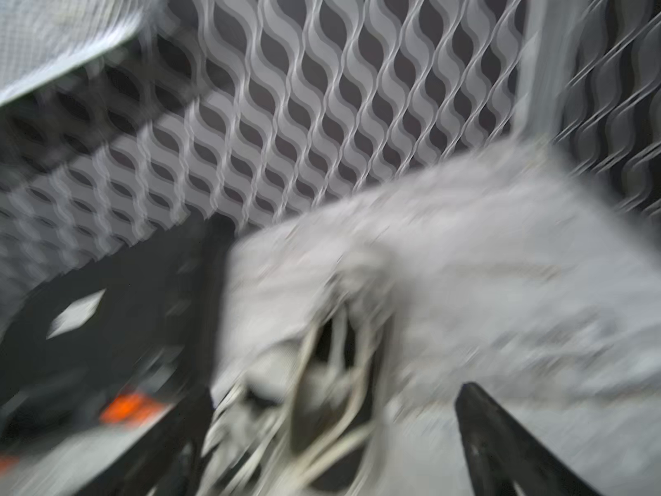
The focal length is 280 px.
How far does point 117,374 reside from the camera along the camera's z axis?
0.314 metres

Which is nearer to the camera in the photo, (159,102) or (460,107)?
(159,102)

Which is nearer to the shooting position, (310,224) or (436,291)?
(436,291)

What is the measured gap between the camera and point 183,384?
324 mm

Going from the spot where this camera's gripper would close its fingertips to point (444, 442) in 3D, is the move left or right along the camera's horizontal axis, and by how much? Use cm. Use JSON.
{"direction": "right", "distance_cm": 9.7}

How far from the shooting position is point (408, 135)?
1.540 feet

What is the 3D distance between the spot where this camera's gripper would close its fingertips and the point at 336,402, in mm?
157

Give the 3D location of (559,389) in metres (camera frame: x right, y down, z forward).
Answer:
(0.200, 0.115, 0.238)

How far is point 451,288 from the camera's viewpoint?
0.324 m

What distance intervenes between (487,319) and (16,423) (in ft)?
1.864

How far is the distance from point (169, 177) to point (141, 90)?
13.2cm

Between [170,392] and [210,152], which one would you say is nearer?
[170,392]

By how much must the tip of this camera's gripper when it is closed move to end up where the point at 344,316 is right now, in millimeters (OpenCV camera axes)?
(11, 13, 177)

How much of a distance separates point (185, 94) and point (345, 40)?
24.5cm

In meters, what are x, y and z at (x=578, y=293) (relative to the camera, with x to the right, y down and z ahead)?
(0.253, 0.043, 0.277)

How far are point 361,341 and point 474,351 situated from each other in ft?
0.395

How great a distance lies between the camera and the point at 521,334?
0.272 metres

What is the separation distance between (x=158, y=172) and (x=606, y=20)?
65.6cm

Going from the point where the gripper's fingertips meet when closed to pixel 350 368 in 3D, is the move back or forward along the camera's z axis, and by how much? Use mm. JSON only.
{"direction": "forward", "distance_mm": 154}

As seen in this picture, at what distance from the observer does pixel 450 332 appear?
29.6 centimetres

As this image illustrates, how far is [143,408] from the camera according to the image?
328mm

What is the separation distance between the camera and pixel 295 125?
45.2 centimetres

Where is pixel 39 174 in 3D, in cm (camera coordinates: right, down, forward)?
(-47.0, -11.1, 45.8)

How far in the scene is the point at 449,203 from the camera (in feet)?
1.338

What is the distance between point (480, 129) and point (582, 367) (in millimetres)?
372
